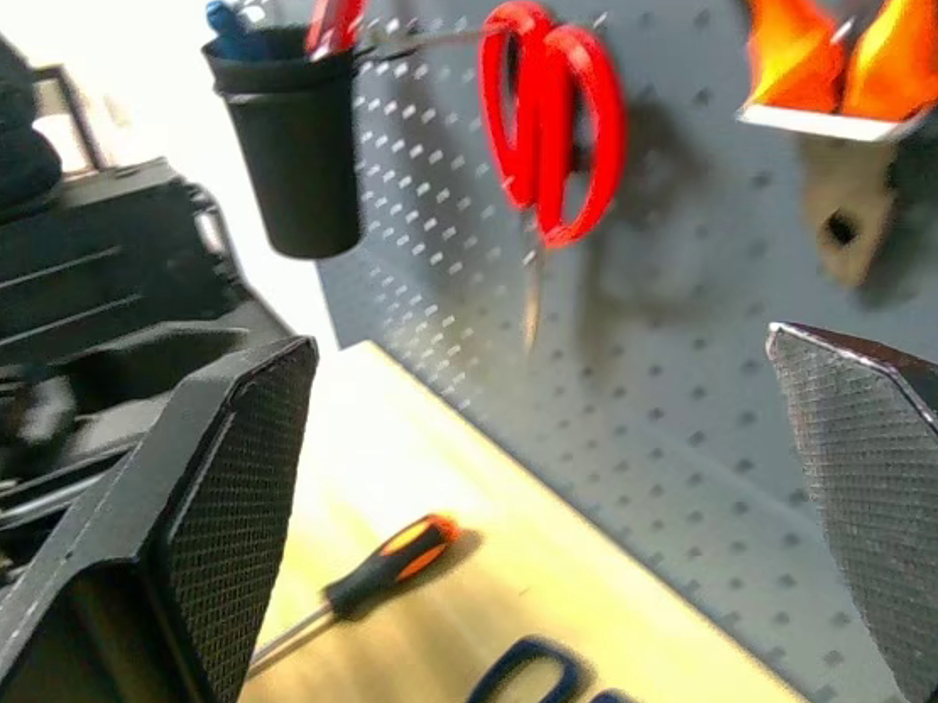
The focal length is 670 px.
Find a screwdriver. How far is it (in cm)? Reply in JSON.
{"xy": [411, 550], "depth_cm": 37.9}
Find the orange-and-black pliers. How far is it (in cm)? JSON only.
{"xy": [894, 75], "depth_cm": 15.0}
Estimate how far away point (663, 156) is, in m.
0.25
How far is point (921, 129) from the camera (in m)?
0.17
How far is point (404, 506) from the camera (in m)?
0.43
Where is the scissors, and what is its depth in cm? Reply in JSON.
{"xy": [561, 58], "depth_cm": 22.2}
